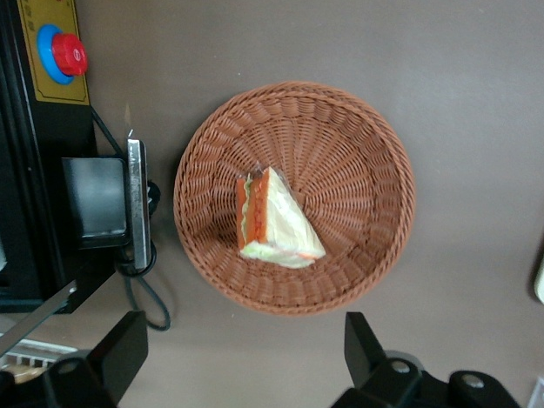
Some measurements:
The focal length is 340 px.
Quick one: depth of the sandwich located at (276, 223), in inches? 14.2 in
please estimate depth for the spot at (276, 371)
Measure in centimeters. 53.2 cm
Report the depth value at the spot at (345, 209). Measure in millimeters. 448 mm
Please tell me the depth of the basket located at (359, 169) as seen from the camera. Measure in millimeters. 436 mm
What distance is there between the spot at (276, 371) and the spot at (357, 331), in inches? 18.2 in
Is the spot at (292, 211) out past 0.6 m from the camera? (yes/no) no
